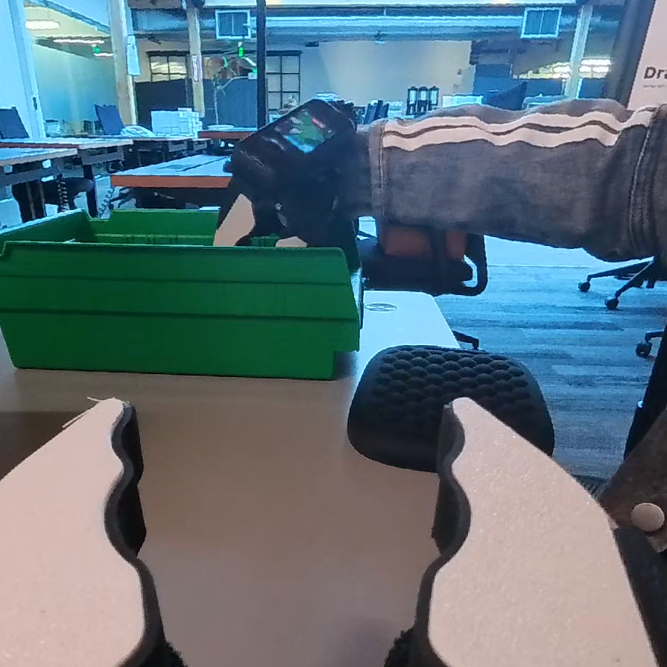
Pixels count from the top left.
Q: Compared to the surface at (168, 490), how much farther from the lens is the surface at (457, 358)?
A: About 16.1 cm further away.
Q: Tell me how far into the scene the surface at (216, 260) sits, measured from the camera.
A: 43.7 cm from the camera.
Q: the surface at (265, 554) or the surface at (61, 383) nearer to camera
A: The surface at (265, 554) is nearer the lens.
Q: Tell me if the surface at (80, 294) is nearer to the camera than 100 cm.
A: yes
